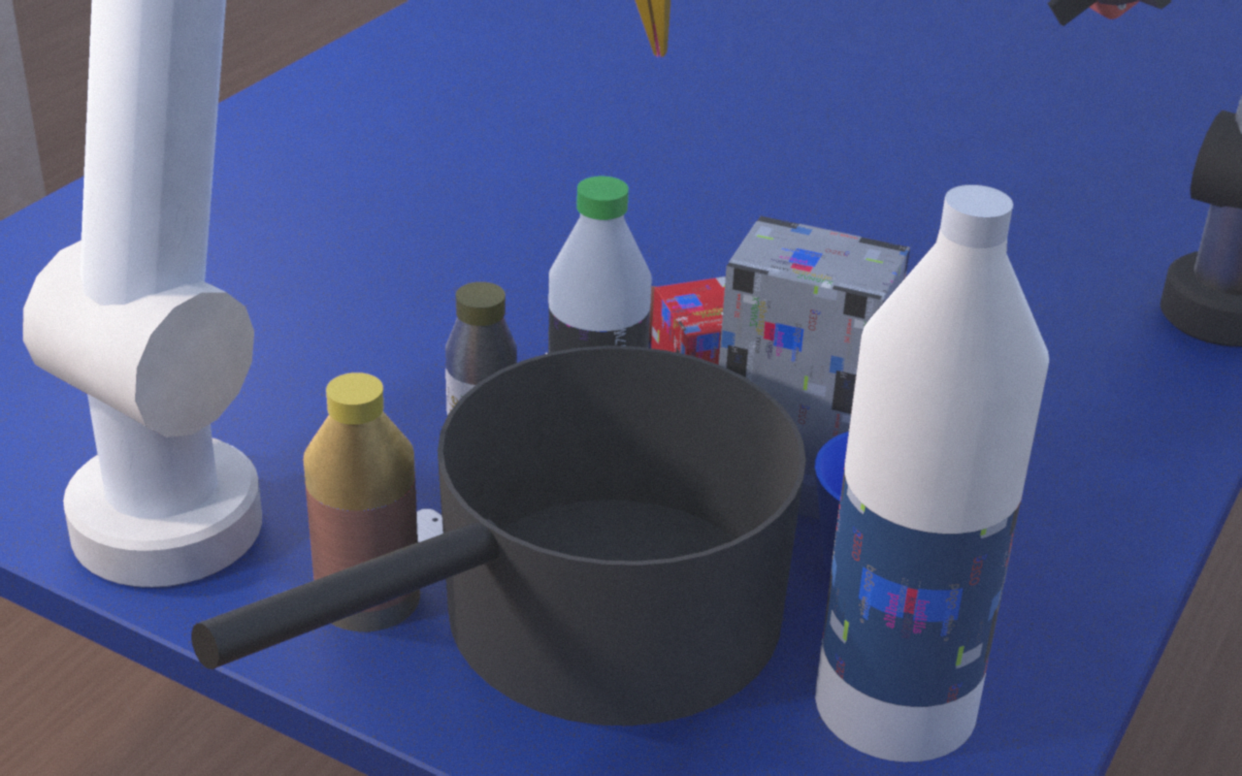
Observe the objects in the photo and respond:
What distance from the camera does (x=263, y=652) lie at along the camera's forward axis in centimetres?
98.2

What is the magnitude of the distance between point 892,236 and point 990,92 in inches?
11.90

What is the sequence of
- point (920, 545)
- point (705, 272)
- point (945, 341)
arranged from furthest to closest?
point (705, 272)
point (920, 545)
point (945, 341)

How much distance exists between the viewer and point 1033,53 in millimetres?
1701

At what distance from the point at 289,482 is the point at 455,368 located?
135mm

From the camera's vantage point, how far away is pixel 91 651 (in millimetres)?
1885

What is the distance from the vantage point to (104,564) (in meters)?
1.016

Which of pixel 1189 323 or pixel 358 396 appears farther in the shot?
pixel 1189 323

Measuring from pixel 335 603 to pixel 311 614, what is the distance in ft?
0.045

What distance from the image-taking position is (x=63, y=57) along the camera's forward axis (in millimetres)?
3127

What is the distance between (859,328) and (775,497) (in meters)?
0.108

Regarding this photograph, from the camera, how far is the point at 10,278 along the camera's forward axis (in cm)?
130.1

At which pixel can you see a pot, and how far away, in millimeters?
[598, 494], 1095 millimeters

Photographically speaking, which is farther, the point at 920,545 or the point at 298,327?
the point at 298,327

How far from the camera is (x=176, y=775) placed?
5.720 feet

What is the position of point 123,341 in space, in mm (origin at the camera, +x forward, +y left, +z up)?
(936, 264, 24)

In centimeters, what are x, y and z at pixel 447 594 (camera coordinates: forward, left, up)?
(99.4, 9.8, -11.6)

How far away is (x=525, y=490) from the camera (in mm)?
1072
